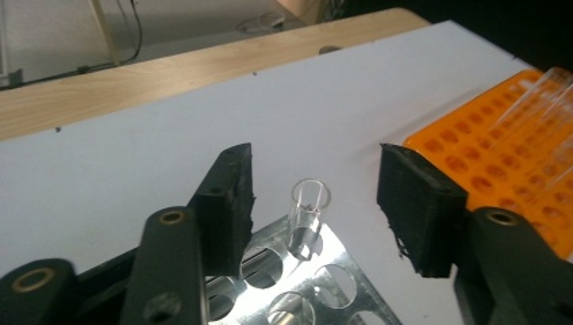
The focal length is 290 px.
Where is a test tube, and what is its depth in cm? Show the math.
Position in the image: (311, 192)
Endpoints: (289, 215), (322, 222)
Span in the image = sqrt((322 - 289)^2 + (222 - 215)^2) = 34 px
Physical span: about 1.4 cm
Depth = focal length * physical span / span in the image = 290 * 1.4 / 34 = 11.9 cm
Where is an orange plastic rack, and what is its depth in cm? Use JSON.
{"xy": [502, 165], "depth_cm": 22.6}
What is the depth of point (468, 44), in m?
0.463
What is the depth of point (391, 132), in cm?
30.7
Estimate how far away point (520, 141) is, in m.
0.248
